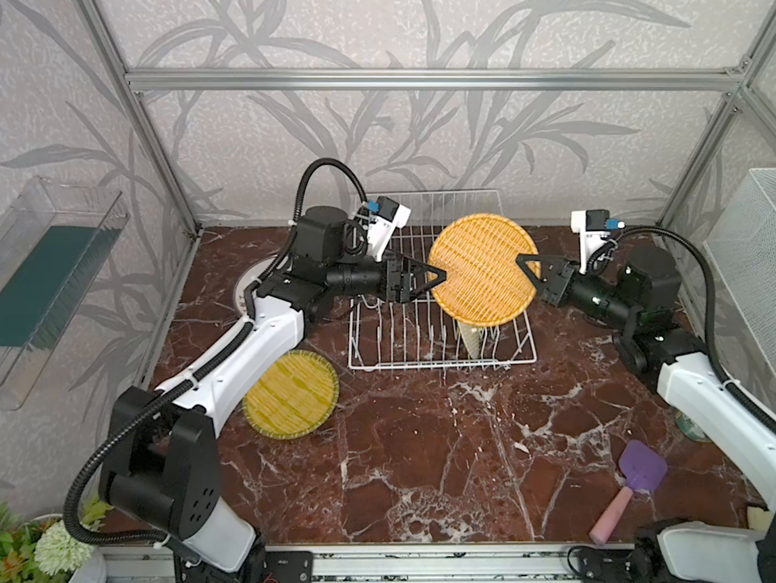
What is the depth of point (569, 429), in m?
0.91
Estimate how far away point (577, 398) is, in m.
0.95
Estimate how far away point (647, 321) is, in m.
0.63
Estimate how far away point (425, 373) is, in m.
0.97
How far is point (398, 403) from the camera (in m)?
0.94
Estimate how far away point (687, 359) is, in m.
0.58
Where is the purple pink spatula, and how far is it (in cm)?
(640, 467), 85.6 cm
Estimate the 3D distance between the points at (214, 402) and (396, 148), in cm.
77.8
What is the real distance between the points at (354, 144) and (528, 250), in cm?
51.6
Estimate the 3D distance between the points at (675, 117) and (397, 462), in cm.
90.4
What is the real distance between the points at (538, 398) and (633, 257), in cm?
42.1
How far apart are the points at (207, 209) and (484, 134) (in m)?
0.70
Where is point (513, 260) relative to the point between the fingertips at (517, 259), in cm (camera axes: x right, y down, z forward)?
-0.4, 0.1, 0.5
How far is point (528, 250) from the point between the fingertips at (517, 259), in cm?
2.2
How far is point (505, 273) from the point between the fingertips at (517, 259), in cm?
2.8
